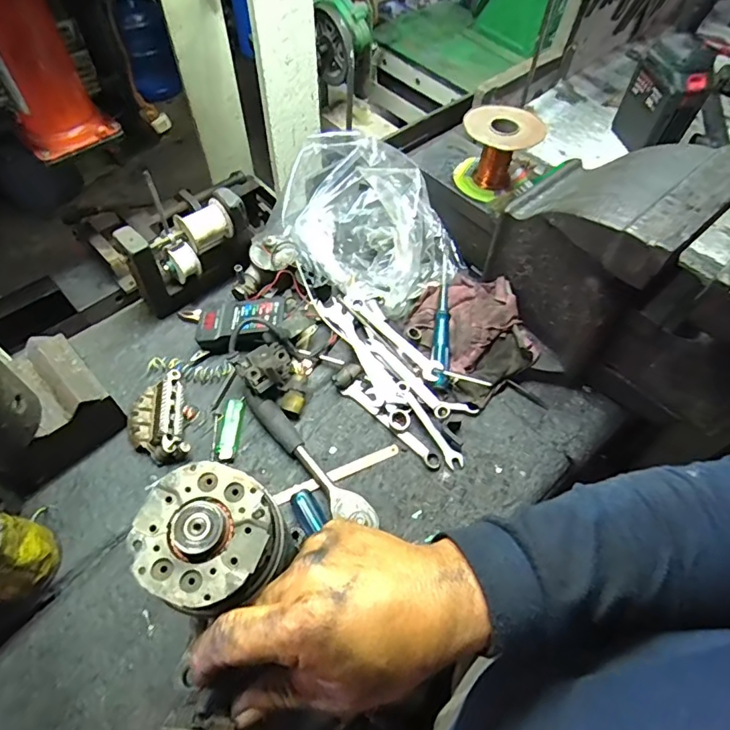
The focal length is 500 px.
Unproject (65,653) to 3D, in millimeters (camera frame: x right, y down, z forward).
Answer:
(-305, 294, 505)

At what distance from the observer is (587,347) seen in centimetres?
60.2

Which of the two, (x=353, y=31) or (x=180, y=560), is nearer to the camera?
(x=180, y=560)

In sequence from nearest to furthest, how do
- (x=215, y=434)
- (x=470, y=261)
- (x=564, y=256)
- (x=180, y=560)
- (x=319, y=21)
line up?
(x=180, y=560), (x=564, y=256), (x=215, y=434), (x=470, y=261), (x=319, y=21)

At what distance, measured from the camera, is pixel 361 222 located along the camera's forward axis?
30.79 inches

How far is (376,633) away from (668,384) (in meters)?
0.499

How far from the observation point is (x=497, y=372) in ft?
2.131

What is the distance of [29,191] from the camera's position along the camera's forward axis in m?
1.691

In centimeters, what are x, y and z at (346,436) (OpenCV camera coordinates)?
(-2.3, 9.0, 63.0)

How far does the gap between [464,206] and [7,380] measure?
545 mm

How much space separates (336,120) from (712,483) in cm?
104.9

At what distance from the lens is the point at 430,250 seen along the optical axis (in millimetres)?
693

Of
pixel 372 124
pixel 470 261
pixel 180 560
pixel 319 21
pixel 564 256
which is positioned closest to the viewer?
pixel 180 560

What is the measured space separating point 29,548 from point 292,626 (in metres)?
0.396

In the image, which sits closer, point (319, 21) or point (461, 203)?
point (461, 203)

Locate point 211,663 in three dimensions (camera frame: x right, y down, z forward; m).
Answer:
(-0.073, 0.143, 0.238)

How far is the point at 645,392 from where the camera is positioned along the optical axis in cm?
60.8

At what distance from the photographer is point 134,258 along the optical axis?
1.977ft

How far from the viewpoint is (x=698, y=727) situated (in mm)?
211

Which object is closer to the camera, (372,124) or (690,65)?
(690,65)

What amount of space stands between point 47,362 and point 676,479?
0.617 meters

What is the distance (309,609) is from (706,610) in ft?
0.778

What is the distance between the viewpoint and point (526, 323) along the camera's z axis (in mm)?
671
